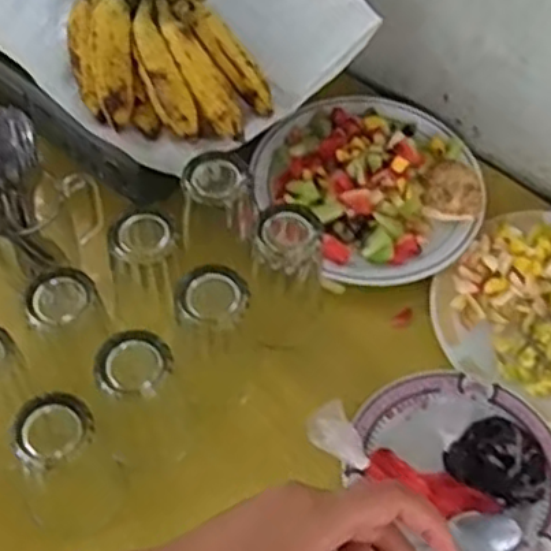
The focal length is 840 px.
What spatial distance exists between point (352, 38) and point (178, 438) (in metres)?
0.390

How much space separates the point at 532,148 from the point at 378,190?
0.172m

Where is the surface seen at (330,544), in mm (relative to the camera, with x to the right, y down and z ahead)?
(25, 122, 376)

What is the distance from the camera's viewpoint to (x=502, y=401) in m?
0.710

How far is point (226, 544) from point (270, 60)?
0.526 metres

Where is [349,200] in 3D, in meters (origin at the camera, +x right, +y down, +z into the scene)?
(0.068, -0.069, 0.783)

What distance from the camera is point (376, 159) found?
2.586 ft

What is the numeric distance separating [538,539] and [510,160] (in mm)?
391

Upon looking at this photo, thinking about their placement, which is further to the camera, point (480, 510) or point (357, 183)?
point (357, 183)

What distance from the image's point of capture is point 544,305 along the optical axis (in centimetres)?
76.7

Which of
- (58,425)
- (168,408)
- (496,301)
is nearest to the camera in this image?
(58,425)

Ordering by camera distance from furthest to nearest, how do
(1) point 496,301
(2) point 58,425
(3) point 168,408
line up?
(1) point 496,301 > (3) point 168,408 > (2) point 58,425

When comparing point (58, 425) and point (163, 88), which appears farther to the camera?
point (163, 88)

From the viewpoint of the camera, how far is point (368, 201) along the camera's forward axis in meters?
0.785

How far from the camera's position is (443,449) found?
0.687m

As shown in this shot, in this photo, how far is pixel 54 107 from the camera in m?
0.776

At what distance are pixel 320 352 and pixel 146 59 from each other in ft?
0.971

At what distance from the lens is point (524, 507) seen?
66.3cm

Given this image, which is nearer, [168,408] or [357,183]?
[168,408]

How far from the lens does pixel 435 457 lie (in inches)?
27.09

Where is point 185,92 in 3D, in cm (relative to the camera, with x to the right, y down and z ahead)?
(-7.7, -15.4, 71.2)

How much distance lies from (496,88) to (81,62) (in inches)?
15.41

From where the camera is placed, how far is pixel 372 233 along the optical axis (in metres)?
0.785
